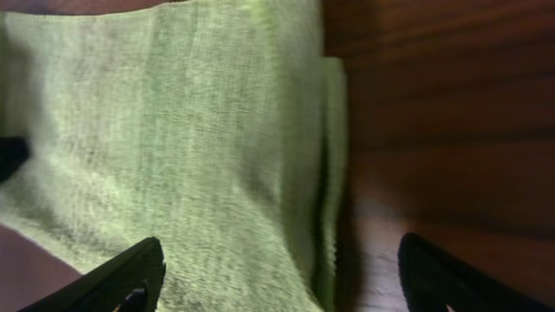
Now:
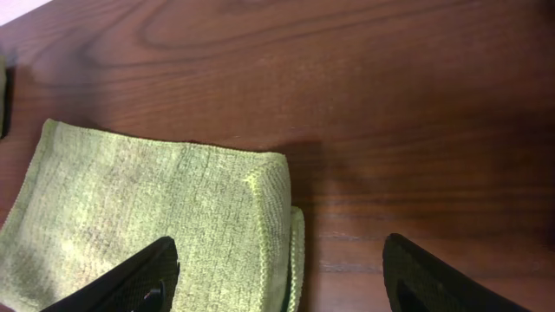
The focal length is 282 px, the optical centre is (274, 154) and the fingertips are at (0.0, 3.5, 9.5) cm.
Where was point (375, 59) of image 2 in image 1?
out of view
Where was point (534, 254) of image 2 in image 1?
out of view
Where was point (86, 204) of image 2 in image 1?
[61, 109]
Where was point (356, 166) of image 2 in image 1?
out of view
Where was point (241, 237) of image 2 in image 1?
[252, 117]
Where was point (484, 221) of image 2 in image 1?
out of view
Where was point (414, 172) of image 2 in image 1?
out of view
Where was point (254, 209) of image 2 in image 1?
[266, 72]
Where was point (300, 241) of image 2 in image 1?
[340, 104]
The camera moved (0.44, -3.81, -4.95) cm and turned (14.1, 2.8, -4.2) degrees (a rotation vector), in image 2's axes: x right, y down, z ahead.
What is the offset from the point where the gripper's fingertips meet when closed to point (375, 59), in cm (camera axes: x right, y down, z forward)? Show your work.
In image 1: out of view, so can't triangulate
Depth by eye ≈ 16.7 cm
Right of the camera = (x − centre x) × depth ÷ focal length = (375 − 274) × 16.7 ÷ 282 = 6.0 cm
Down from the camera = (y − centre y) × depth ÷ focal length = (59 − 154) × 16.7 ÷ 282 = -5.6 cm
From the fingertips = (right, down, depth) − fingertips = (6.0, -5.6, 16.7) − (0.0, 3.5, 9.5) = (6.0, -9.1, 7.2) cm
Is that point where the fingertips would close? no
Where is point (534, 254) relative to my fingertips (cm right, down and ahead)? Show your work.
In image 1: out of view, so can't triangulate
Depth by eye ≈ 11.9 cm
Right of the camera = (x − centre x) × depth ÷ focal length = (534 − 274) × 11.9 ÷ 282 = 11.0 cm
Down from the camera = (y − centre y) × depth ÷ focal length = (254 − 154) × 11.9 ÷ 282 = 4.2 cm
From the fingertips = (right, down, depth) − fingertips = (11.0, 4.2, 11.9) − (0.0, 3.5, 9.5) = (11.0, 0.7, 2.4) cm
Is that point where the fingertips would close? no
